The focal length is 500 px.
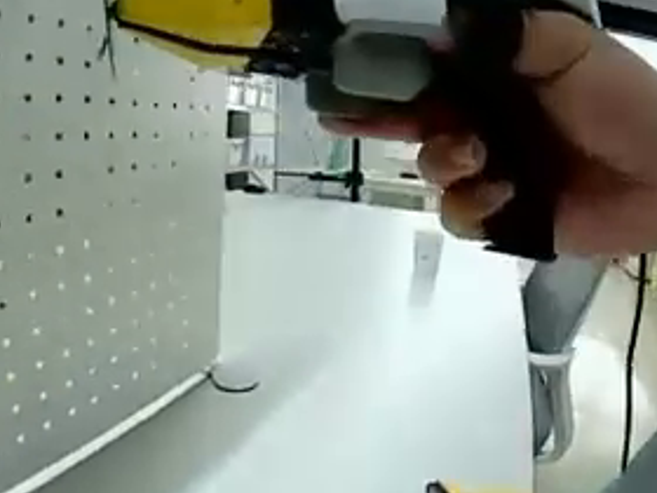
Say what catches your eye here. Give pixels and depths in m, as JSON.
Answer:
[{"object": "counter", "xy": [320, 466], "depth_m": 0.389}]

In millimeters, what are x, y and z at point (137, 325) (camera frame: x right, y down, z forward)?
(-159, 67, 392)

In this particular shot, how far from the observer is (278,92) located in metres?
4.783

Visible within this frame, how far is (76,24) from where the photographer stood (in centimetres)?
27.8

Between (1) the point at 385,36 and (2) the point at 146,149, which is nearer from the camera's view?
(1) the point at 385,36

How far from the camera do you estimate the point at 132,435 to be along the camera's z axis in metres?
0.389

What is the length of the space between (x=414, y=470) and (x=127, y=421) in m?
0.258

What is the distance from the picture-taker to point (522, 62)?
0.148 metres

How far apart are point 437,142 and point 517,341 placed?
2.036ft

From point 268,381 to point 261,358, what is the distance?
5.9cm

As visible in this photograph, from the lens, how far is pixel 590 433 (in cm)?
180.9

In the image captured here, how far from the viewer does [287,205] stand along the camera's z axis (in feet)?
6.102

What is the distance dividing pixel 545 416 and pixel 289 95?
4437mm

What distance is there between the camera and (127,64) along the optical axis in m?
0.334

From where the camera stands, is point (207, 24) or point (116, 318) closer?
point (207, 24)

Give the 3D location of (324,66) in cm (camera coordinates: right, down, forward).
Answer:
(0.1, -5.6, 15.0)

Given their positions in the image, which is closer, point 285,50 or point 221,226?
point 285,50

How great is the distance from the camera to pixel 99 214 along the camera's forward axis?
33.1 cm
